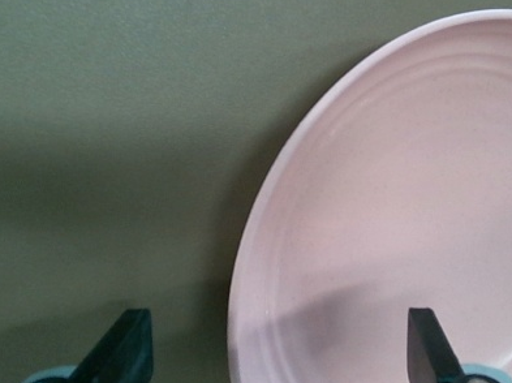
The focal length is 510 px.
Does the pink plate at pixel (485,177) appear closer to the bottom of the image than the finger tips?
no
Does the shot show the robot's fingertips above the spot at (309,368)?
yes
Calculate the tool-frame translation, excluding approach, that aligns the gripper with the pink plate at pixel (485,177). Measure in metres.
0.080 to the right and 0.041 up
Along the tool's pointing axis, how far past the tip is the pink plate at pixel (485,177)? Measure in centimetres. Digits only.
4.2
